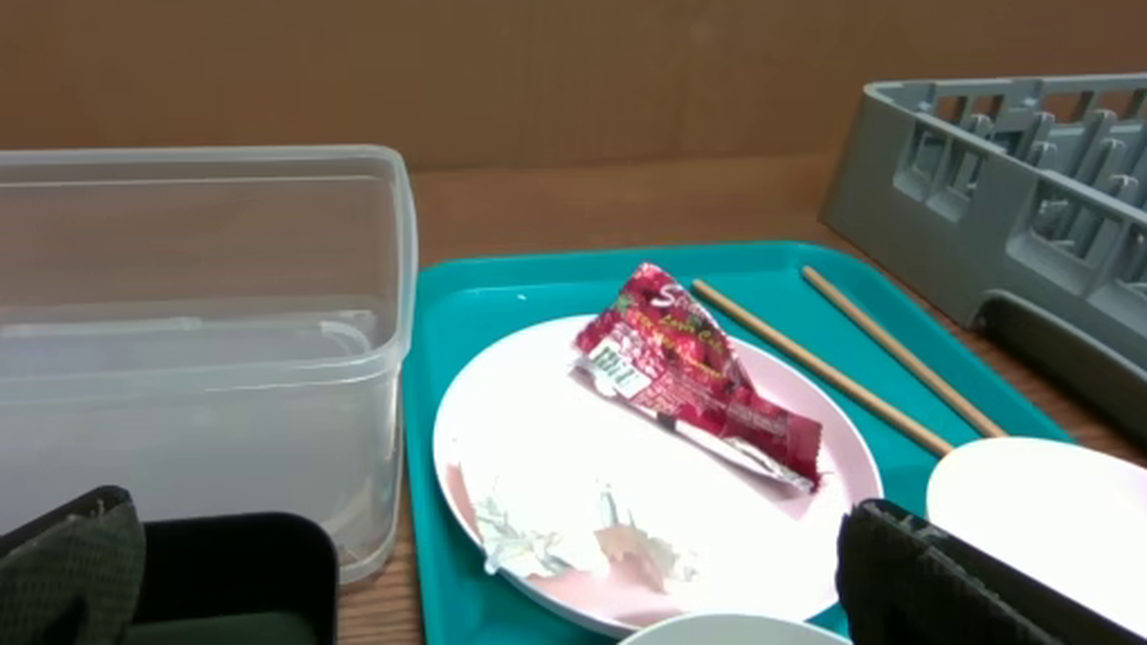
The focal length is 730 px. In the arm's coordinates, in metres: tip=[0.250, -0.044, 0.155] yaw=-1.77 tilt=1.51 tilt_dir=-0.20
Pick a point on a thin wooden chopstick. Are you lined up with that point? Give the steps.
Thin wooden chopstick: at (875, 403)
Spot straight below the gripper: below the picture
Gap right in the picture ≈ 0.197 m
Gap up in the picture ≈ 0.216 m
Picture right, in the arm's axes = (cos(yaw), sin(yaw)) = (cos(-1.77), sin(-1.77)) = (-0.198, -0.980)
Picture up, in the arm's axes = (-sin(yaw), cos(yaw)) = (0.980, -0.198)
Move = gap right × picture right + gap up × picture up = 0.197 × (-0.198, -0.980) + 0.216 × (0.980, -0.198) = (0.173, -0.236) m
New position = tip + move = (0.250, -0.044) + (0.173, -0.236) = (0.423, -0.280) m
Distance to move = √(0.173² + (-0.236)²) = 0.293 m
Lined up (within 0.02 m)? 0.293 ≥ 0.02, so no
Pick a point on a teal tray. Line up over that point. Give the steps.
Teal tray: at (484, 297)
Spot straight below the gripper: below the picture
Gap right in the picture ≈ 0.001 m
Gap up in the picture ≈ 0.309 m
Picture right, in the arm's axes = (cos(yaw), sin(yaw)) = (cos(-1.77), sin(-1.77)) = (-0.198, -0.980)
Picture up, in the arm's axes = (-sin(yaw), cos(yaw)) = (0.980, -0.198)
Move = gap right × picture right + gap up × picture up = 0.001 × (-0.198, -0.980) + 0.309 × (0.980, -0.198) = (0.303, -0.062) m
New position = tip + move = (0.250, -0.044) + (0.303, -0.062) = (0.553, -0.106) m
Distance to move = √(0.303² + (-0.062)²) = 0.309 m
Lined up to begin with (within 0.02 m)? 0.309 ≥ 0.02, so no
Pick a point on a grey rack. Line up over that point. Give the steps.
Grey rack: at (1019, 192)
Spot straight below the gripper: below the picture
Gap right in the picture ≈ 0.297 m
Gap up in the picture ≈ 0.308 m
Picture right, in the arm's axes = (cos(yaw), sin(yaw)) = (cos(-1.77), sin(-1.77)) = (-0.198, -0.980)
Picture up, in the arm's axes = (-sin(yaw), cos(yaw)) = (0.980, -0.198)
Move = gap right × picture right + gap up × picture up = 0.297 × (-0.198, -0.980) + 0.308 × (0.980, -0.198) = (0.243, -0.352) m
New position = tip + move = (0.250, -0.044) + (0.243, -0.352) = (0.493, -0.396) m
Distance to move = √(0.243² + (-0.352)²) = 0.428 m
Lined up to begin with (within 0.02 m)? 0.428 ≥ 0.02, so no
